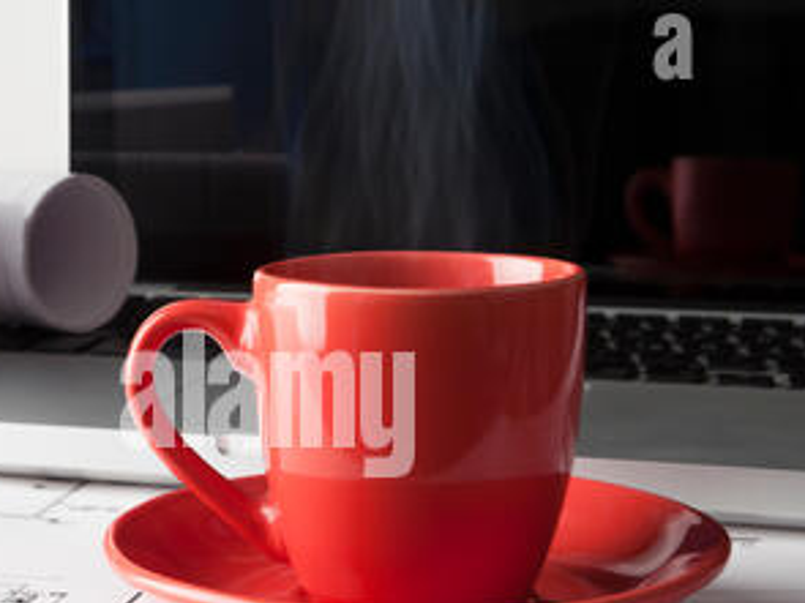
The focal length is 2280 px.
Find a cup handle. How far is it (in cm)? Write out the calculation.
Location: (167, 435)
Opposite edges: (162, 309), (271, 557)
Apparent size = sqrt((271 - 162)^2 + (557 - 309)^2) = 271 px
Actual size: about 5.4 cm
Distance from the camera = focal length * actual size / apparent size = 2280 * 5.4 / 271 = 45.4 cm
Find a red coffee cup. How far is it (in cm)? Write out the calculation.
Location: (394, 421)
Opposite edges: (126, 388), (574, 443)
Apparent size = sqrt((574 - 126)^2 + (443 - 388)^2) = 451 px
Actual size: about 8.6 cm
Distance from the camera = focal length * actual size / apparent size = 2280 * 8.6 / 451 = 43.5 cm
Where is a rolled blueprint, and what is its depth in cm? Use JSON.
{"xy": [39, 241], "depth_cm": 72.5}
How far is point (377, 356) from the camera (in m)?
0.42
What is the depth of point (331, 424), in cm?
43.3
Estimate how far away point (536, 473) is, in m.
0.44
